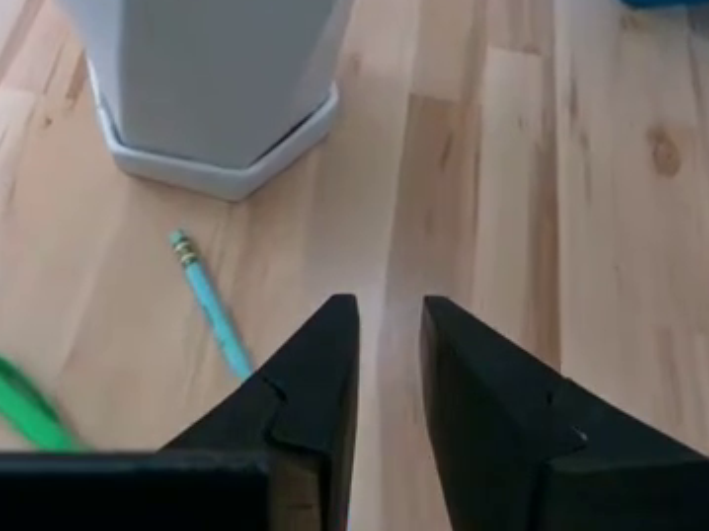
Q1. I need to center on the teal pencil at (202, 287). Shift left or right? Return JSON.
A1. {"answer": "left"}

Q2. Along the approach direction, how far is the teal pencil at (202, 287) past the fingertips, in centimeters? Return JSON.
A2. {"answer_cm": 17.1}

